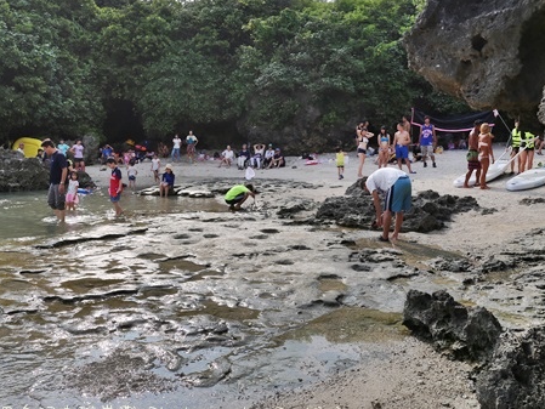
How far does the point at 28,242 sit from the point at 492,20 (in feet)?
27.3

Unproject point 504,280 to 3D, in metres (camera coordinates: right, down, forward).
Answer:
(2.76, 0.91, 6.46)

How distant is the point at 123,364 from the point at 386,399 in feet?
6.78

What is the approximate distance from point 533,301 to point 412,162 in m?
15.7

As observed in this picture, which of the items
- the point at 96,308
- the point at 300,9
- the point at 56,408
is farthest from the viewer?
the point at 300,9

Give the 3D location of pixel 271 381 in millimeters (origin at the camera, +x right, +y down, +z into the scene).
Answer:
(-12, 1322, 3966)

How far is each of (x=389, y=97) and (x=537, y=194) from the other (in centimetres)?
1561

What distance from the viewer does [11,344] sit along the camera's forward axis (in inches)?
182

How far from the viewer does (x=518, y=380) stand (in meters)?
2.95

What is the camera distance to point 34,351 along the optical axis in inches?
176

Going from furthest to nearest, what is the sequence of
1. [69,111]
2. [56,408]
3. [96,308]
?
[69,111] > [96,308] > [56,408]

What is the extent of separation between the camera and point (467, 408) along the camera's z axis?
3.39m

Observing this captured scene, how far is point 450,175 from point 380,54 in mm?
11465

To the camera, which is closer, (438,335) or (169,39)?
(438,335)

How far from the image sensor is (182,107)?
2763 centimetres

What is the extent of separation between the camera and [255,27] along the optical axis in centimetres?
2833

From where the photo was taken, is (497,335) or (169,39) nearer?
(497,335)

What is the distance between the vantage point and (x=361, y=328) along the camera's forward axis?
5.02m

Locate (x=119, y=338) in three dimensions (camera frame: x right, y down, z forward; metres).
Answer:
(-1.41, 1.23, 4.80)

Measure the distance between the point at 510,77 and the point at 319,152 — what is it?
1979 cm

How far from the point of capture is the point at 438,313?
4610mm

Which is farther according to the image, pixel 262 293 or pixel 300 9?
pixel 300 9

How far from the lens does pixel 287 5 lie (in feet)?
104
